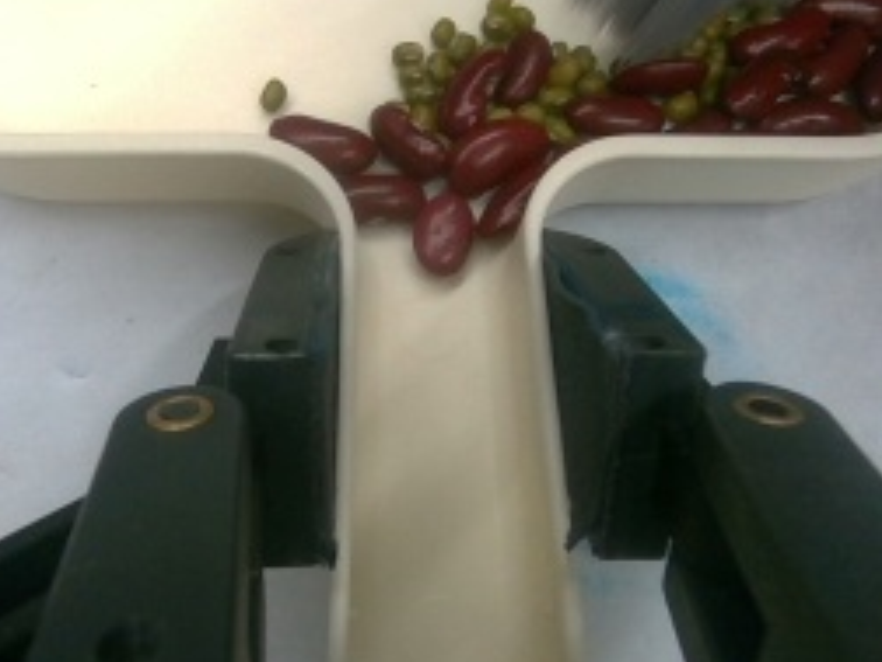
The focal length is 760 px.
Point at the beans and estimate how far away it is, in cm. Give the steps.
Pixel: (495, 148)
Edge pixels: (450, 181), (534, 125)
Apparent size = sqrt((534 - 450)^2 + (181 - 125)^2) = 101 px
Physical size ≈ 1.4 cm
Distance from the camera = focal length * physical size / apparent size = 760 * 1.4 / 101 = 10.5 cm
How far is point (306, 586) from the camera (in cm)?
9.8
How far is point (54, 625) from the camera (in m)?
0.038
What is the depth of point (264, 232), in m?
0.119
